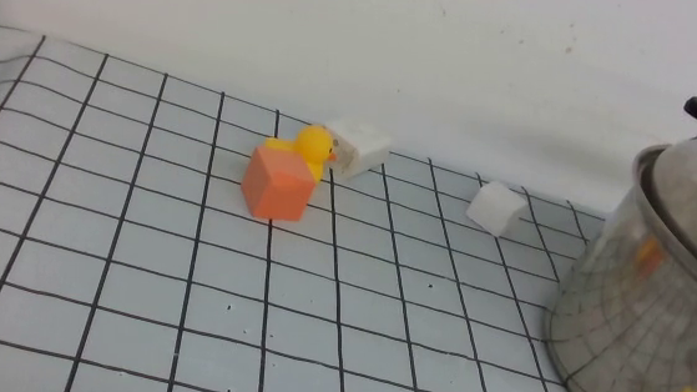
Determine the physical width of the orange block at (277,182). My estimate is 52 mm.
